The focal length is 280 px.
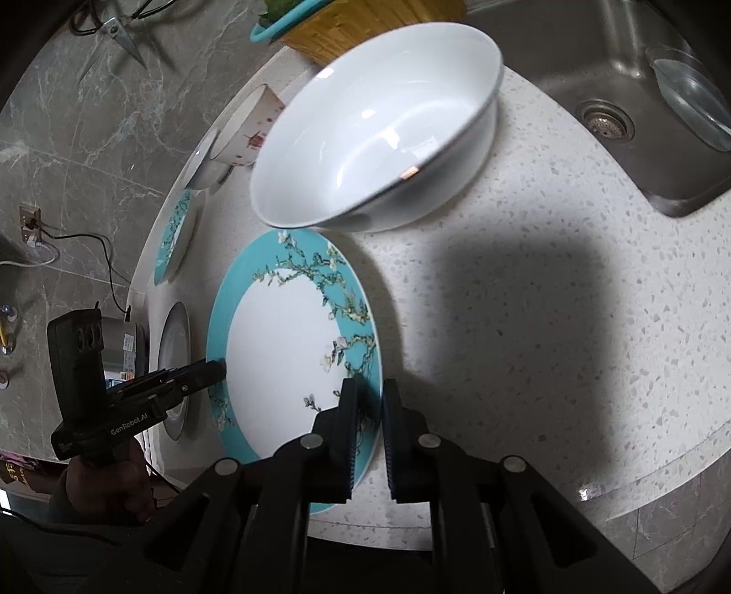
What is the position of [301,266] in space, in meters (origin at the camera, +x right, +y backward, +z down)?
(-0.045, -0.186, -0.036)

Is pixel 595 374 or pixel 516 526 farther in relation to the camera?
pixel 595 374

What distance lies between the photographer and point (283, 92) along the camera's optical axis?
0.36m

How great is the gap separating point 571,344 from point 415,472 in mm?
86

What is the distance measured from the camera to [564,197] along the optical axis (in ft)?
0.35

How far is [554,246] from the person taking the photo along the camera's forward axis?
0.11m

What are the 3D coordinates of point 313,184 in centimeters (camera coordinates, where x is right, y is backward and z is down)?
(-3.9, -18.6, -9.8)

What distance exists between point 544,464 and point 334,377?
0.12m

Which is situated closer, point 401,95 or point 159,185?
point 401,95

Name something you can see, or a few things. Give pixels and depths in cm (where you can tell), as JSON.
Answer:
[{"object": "large white bowl", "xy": [375, 136], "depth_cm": 18.3}, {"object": "steel sink", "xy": [616, 68]}]

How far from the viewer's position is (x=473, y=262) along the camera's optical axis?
132 mm

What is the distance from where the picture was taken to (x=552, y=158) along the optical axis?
0.11 metres

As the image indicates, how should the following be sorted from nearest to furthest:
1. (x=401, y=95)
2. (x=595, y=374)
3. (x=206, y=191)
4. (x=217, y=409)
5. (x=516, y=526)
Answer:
(x=516, y=526) < (x=595, y=374) < (x=401, y=95) < (x=217, y=409) < (x=206, y=191)

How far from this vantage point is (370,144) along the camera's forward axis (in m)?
0.18

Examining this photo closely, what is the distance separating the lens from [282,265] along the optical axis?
0.654ft

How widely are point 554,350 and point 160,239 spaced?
0.87 m

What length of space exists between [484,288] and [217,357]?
22.2cm

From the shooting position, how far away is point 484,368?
0.12 m
